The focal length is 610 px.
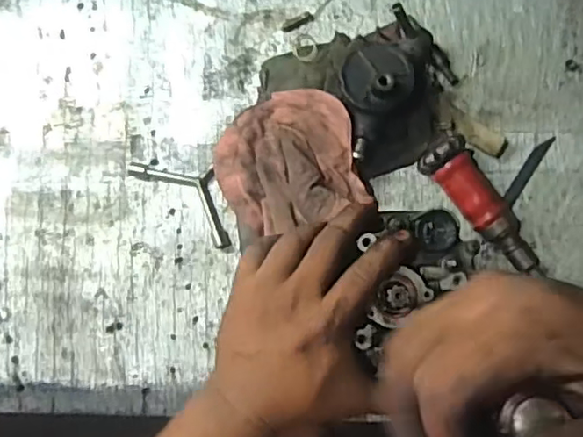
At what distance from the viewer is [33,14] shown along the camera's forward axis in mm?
675

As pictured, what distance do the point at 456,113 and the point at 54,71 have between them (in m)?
0.43

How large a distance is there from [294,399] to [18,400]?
13.97 inches

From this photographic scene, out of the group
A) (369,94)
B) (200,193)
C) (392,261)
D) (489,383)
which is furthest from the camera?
(200,193)

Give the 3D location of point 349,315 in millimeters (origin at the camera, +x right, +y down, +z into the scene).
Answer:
(38, 64, 401)

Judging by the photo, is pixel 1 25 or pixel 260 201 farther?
pixel 1 25

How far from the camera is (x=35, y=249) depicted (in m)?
0.64

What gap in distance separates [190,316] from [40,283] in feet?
0.54

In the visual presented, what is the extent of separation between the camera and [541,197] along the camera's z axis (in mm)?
589

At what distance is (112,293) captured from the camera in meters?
0.62

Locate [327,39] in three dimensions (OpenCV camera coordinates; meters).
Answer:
(0.038, -0.184, 0.626)

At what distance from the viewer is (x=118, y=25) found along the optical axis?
660mm

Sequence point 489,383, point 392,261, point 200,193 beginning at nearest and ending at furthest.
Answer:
point 489,383 < point 392,261 < point 200,193

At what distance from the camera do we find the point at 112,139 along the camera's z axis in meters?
0.65

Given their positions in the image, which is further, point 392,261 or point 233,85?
point 233,85

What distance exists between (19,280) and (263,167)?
11.15 inches

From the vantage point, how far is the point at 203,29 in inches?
25.46

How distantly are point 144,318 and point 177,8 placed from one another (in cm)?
33.0

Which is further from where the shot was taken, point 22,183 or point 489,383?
point 22,183

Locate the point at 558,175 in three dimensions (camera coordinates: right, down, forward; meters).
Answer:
(0.259, -0.041, 0.589)

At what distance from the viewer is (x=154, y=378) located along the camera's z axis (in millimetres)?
607

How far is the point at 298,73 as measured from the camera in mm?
620

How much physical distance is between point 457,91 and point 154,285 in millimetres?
362
